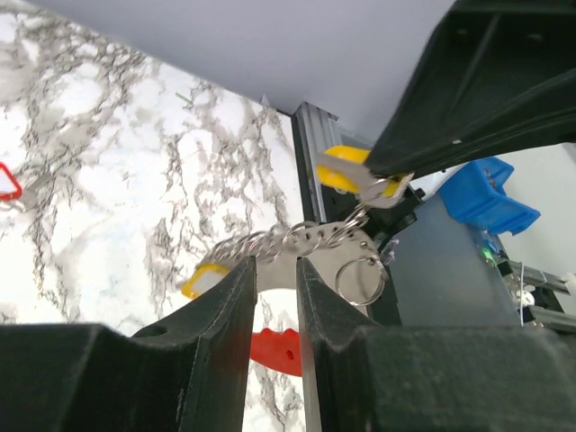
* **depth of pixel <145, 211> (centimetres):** 40.6
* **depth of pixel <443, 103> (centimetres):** 15.5
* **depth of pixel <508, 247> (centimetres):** 94.3
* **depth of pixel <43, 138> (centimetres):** 38.5
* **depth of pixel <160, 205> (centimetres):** 42.0
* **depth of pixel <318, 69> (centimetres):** 66.0
